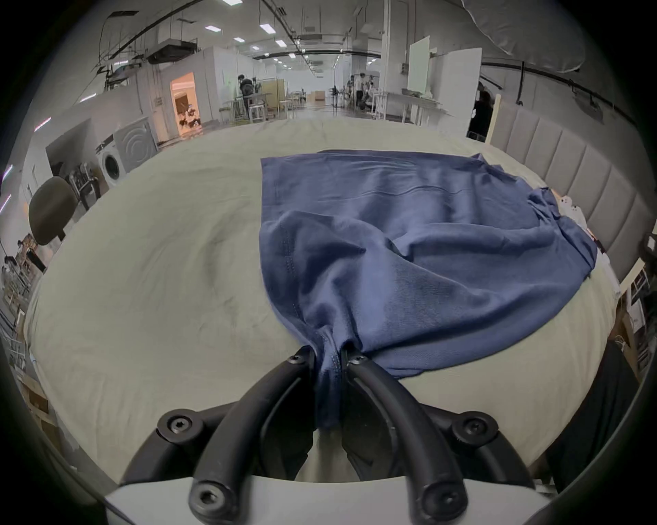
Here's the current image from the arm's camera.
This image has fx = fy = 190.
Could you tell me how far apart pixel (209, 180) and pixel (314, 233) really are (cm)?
~24.0 centimetres.
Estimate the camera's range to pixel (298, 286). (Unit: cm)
~13.1 centimetres.
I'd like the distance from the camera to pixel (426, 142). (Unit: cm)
~46.7 centimetres.
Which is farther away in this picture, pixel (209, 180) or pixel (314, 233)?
Pixel (209, 180).
